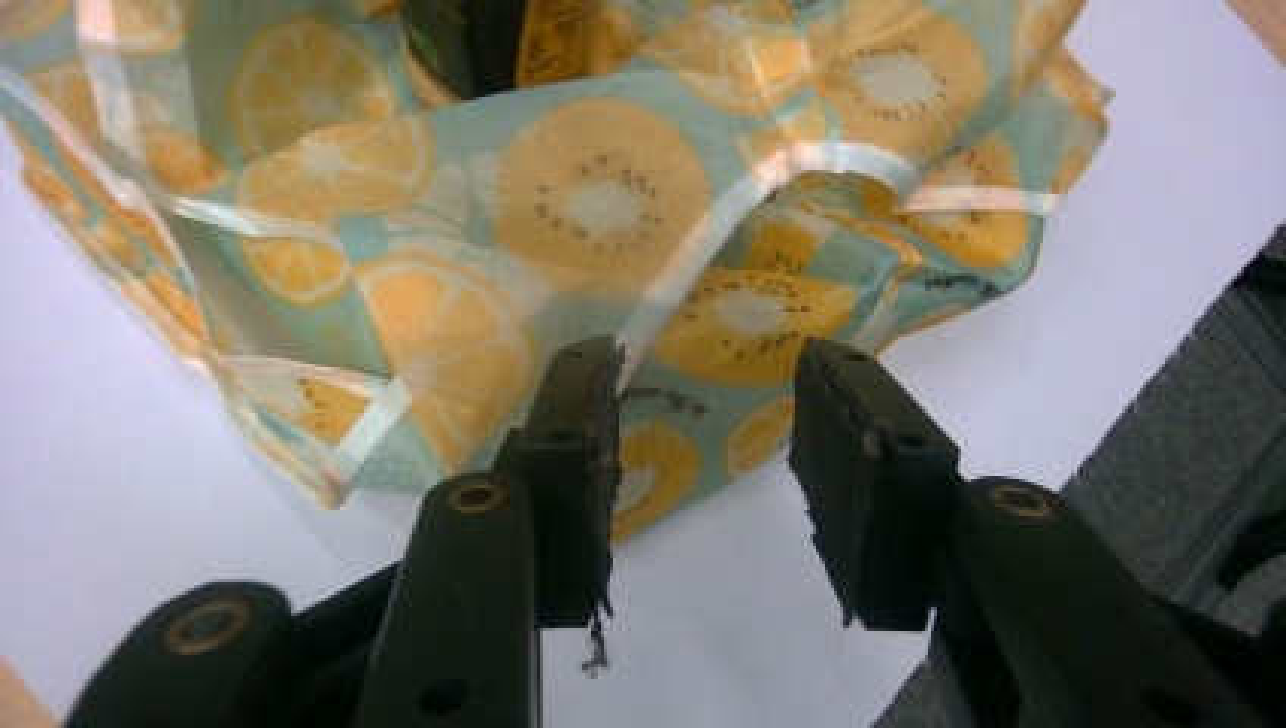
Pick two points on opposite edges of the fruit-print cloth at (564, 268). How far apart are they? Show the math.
Real span ≈ 26.6 cm
Opposite edges: (101, 268), (1032, 268)
Apparent span = 1032 - 101 = 931 px
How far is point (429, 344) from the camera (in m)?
0.14
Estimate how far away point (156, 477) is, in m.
0.18
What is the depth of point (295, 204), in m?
0.15
